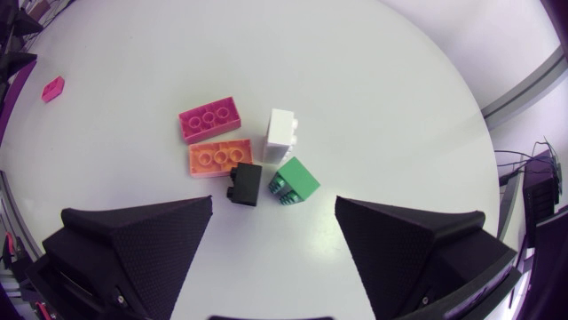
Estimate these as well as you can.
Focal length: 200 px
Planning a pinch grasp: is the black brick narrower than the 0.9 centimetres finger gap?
No.

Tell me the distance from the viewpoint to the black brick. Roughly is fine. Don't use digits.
Fifteen centimetres.

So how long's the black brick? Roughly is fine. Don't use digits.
Three centimetres.

